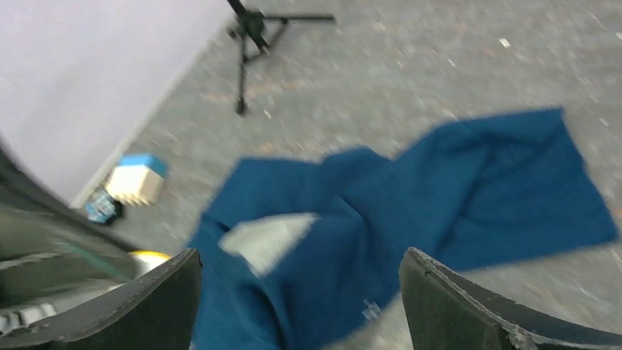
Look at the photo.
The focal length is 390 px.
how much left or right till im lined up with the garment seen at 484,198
Right by 16 centimeters.

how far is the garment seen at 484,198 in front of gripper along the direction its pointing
Roughly 14 centimeters.

